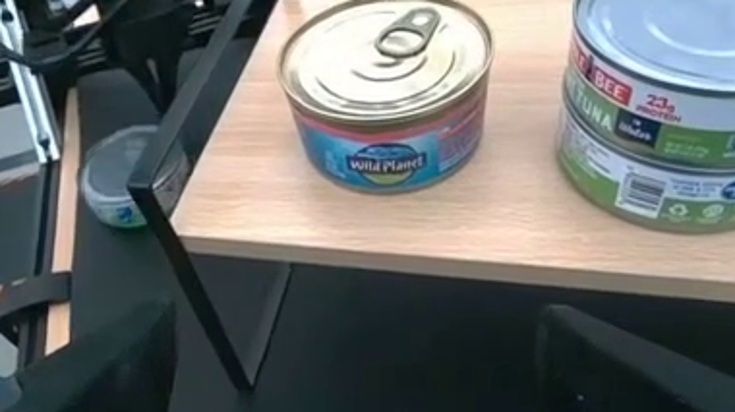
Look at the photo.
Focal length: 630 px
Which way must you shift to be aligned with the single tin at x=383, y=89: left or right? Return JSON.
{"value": "right"}
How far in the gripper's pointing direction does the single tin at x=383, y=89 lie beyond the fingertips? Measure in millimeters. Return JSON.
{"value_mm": 145}
